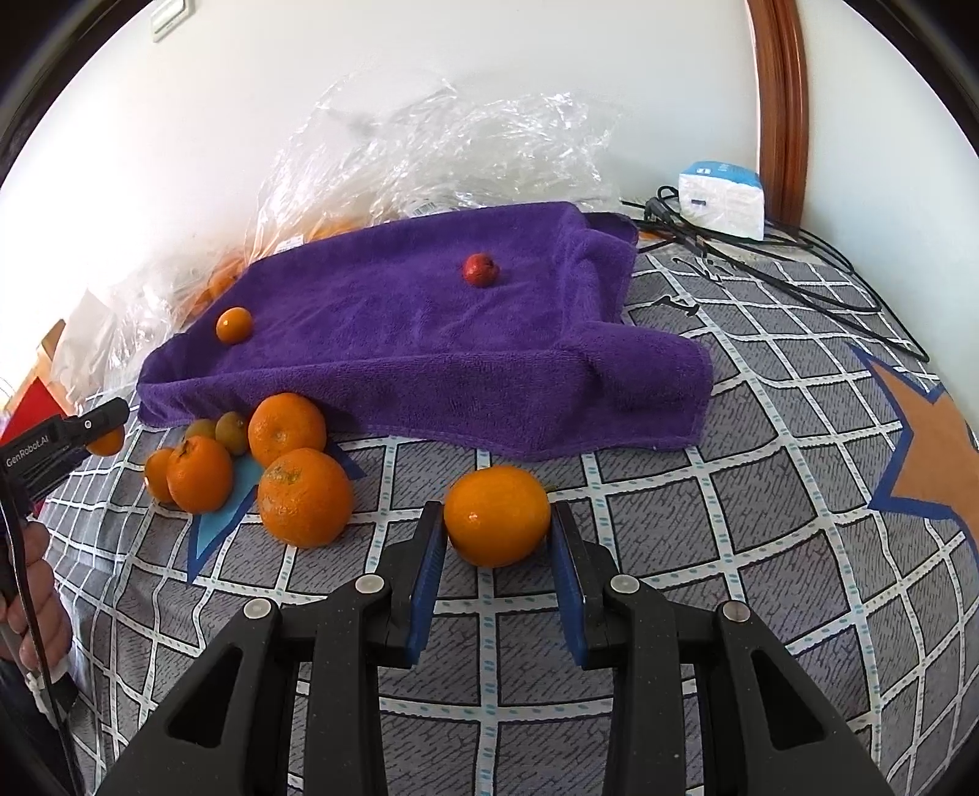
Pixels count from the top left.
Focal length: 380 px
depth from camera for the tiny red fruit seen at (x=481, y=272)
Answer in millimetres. 234 mm, roughly.
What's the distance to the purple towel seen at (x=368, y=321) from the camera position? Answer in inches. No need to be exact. Approximately 9 in.
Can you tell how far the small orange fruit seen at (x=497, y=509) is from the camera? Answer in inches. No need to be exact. The camera is 4 in from the small orange fruit seen at (x=497, y=509).
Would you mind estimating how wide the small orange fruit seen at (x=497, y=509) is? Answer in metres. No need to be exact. Best guess: 0.03 m.
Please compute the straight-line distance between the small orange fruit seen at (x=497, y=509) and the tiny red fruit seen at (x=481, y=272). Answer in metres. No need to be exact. Estimated: 0.18 m.
